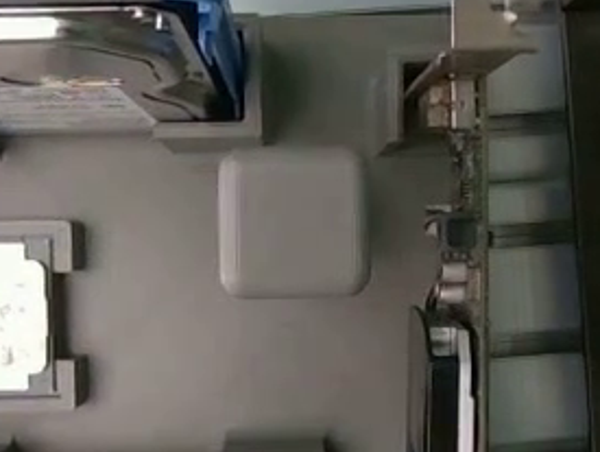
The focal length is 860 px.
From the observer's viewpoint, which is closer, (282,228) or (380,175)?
(282,228)

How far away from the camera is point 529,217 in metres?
0.309

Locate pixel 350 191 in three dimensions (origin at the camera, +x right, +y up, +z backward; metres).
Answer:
(0.010, 0.007, -0.164)

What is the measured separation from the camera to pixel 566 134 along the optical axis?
30.9cm

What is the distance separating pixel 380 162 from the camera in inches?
12.02

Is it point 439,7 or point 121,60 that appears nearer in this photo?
point 121,60

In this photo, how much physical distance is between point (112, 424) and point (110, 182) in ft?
0.281

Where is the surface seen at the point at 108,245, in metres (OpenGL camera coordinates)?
(-0.068, -0.007, -0.304)

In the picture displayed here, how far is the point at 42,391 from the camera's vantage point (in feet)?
0.950

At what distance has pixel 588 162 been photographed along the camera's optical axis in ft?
0.960

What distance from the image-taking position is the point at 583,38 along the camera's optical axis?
0.963 feet

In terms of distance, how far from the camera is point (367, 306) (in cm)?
30.5

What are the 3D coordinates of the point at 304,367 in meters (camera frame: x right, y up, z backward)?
(0.002, -0.051, -0.304)

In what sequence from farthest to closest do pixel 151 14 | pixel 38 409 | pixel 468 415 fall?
pixel 38 409, pixel 468 415, pixel 151 14

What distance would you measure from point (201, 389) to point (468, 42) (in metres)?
0.169

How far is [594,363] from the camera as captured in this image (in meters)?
0.293

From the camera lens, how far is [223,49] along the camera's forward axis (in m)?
0.220

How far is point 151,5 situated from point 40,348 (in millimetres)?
164

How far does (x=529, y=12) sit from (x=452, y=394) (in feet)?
0.330

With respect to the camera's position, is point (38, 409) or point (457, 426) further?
point (38, 409)

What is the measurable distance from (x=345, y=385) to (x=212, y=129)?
10.3 centimetres

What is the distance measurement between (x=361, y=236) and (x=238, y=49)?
113 millimetres

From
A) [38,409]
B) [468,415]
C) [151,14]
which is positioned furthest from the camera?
[38,409]
